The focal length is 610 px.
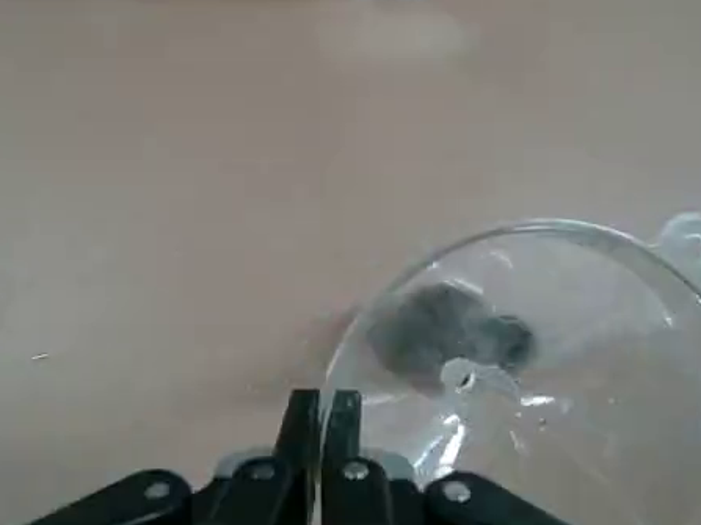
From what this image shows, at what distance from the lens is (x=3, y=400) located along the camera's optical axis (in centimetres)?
57.9

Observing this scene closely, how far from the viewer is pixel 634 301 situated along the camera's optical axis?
0.151 m

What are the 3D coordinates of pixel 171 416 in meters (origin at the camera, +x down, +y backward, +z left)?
(0.145, -0.587, 0.169)

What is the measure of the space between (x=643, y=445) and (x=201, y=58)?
0.584m

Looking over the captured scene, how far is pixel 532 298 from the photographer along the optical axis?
0.534 feet

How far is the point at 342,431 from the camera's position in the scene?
13.0 centimetres

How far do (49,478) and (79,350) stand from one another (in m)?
0.118

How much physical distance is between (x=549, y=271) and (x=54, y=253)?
0.556 m

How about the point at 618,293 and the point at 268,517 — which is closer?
the point at 268,517

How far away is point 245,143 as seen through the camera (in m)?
0.621

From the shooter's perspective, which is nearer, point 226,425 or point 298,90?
point 226,425

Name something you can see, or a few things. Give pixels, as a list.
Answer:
- clear funnel (624, 431)

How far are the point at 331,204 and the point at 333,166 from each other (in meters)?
0.040

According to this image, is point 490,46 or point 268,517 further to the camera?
point 490,46

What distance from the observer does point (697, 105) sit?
2.147 ft

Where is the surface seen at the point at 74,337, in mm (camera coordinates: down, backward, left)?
(71, -589, 264)

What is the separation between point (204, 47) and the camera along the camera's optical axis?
62.9 centimetres

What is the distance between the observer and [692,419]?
0.153 meters
